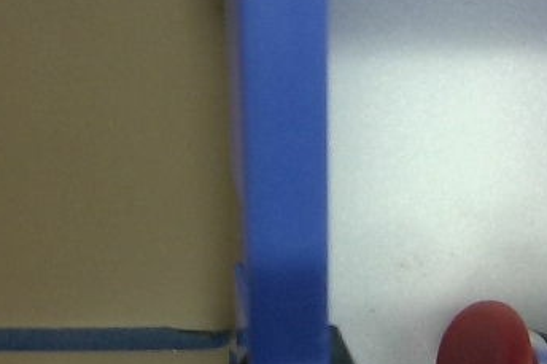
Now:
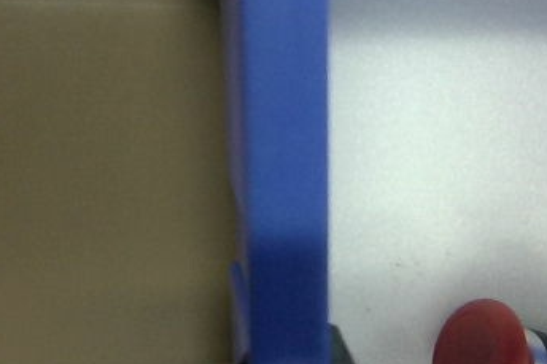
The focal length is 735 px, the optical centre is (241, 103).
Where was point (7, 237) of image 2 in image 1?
out of view
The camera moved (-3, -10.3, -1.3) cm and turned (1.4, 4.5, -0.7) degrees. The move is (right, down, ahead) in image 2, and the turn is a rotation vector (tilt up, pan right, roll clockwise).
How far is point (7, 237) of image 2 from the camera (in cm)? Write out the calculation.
In image 1: out of view, so can't triangulate
Depth by eye: about 26.8 cm
